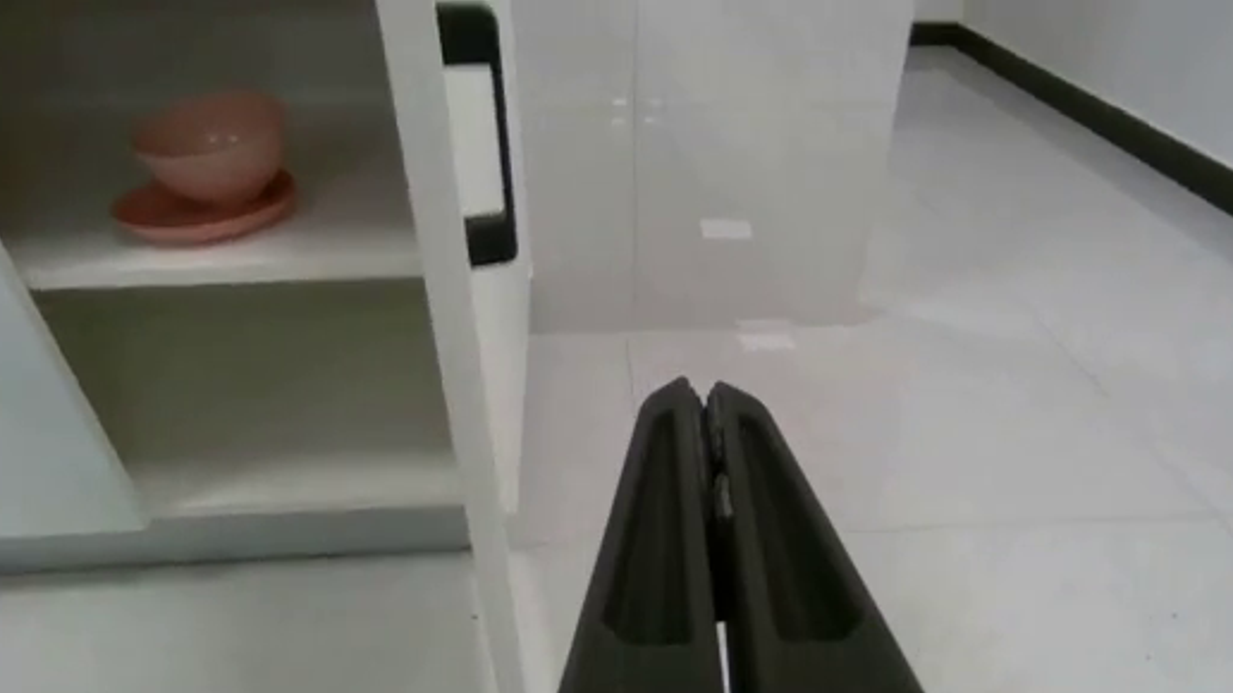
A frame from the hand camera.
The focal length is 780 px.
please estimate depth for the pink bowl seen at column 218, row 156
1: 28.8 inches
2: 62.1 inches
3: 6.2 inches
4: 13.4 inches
1
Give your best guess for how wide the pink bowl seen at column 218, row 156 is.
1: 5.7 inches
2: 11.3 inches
1
